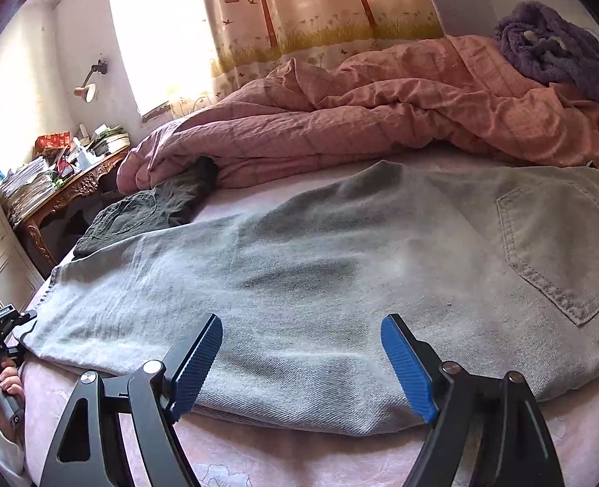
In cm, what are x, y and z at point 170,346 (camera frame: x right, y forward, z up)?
(-10.3, 16.6, -8.1)

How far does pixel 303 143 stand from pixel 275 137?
50 millimetres

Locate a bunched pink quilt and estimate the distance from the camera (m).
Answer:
(342, 119), 0.366 m

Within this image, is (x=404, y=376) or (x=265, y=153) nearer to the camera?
(x=404, y=376)

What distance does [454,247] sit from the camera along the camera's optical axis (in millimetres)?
162

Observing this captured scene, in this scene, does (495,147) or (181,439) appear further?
(495,147)

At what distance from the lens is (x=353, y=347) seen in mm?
134

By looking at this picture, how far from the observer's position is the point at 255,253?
226mm

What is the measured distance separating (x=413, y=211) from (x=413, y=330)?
126 mm

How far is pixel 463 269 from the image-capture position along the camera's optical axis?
0.144 meters

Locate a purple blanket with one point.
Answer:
[556,47]

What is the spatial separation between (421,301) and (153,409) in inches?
5.88

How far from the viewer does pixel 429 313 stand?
0.427 ft

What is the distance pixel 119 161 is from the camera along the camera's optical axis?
3.804 feet

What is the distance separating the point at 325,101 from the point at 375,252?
0.376 meters

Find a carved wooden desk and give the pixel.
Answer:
[68,188]

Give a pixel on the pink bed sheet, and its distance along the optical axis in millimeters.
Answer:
(282,462), 92 millimeters

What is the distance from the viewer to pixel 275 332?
0.153 meters

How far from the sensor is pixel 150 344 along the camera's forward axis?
172mm

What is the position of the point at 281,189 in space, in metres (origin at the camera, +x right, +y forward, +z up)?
(-0.028, 0.380, 0.083)

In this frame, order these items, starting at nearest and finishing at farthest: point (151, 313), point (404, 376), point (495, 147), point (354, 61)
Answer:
point (404, 376)
point (151, 313)
point (495, 147)
point (354, 61)
